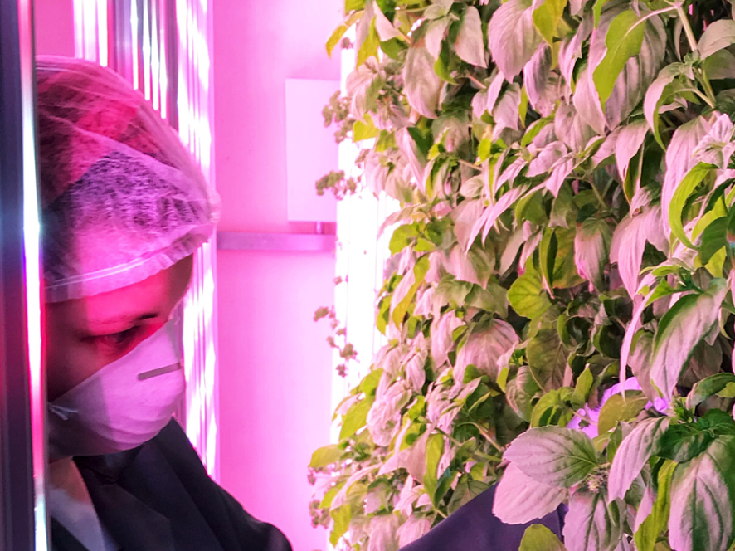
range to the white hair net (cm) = 94
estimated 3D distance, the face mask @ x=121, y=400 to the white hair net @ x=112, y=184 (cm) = 16
